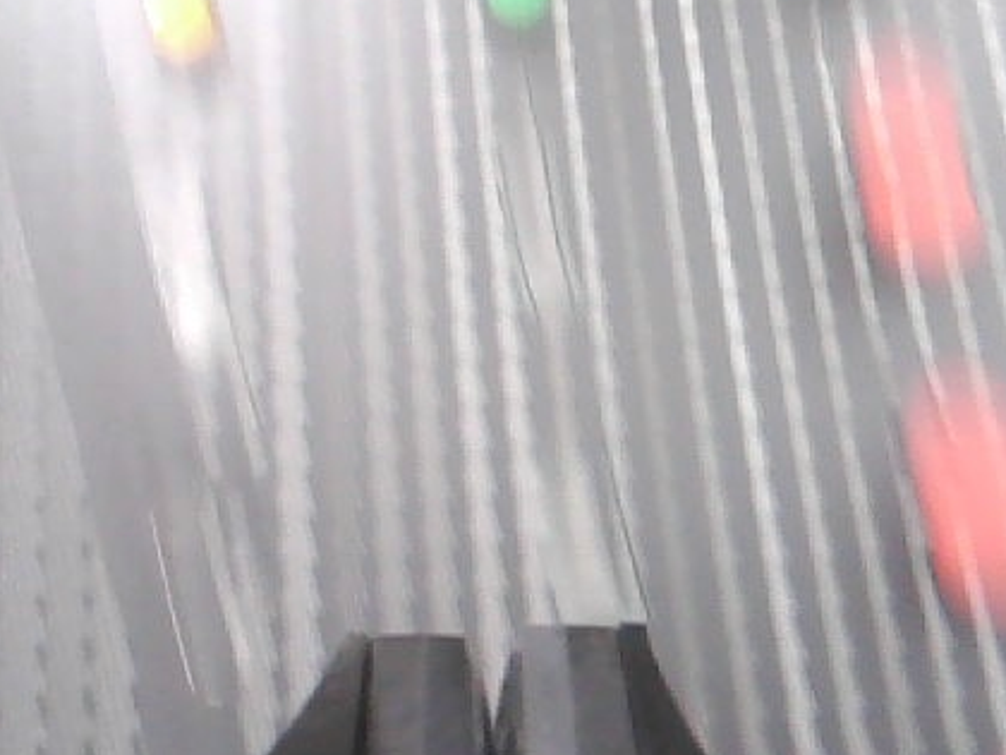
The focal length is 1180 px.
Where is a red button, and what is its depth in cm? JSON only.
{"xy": [908, 154], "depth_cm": 41.9}
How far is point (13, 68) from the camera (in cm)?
40.7
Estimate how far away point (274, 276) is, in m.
0.39
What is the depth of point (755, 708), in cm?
37.8
